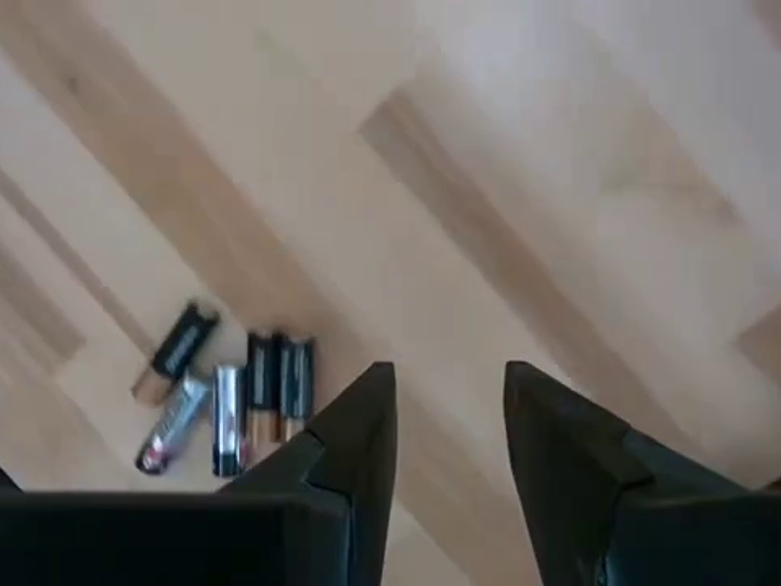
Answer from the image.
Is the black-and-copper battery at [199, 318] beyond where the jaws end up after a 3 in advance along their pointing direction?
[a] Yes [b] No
a
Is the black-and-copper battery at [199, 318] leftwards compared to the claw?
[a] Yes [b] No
a
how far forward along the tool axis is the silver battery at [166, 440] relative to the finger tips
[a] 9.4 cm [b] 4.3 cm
a
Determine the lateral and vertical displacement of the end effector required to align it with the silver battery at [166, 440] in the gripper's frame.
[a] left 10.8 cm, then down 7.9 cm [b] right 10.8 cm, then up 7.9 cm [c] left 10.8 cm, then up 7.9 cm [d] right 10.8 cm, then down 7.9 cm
a
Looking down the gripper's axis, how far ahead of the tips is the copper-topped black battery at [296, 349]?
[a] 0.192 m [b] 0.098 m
b
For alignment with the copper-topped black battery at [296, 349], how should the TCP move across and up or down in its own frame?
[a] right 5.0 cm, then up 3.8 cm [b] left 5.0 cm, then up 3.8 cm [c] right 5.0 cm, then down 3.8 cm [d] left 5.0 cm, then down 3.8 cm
d
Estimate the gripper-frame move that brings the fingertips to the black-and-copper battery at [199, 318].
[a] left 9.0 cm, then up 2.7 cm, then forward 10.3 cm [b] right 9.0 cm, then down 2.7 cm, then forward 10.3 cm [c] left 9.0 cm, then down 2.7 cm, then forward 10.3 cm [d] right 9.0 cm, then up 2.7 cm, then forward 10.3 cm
c
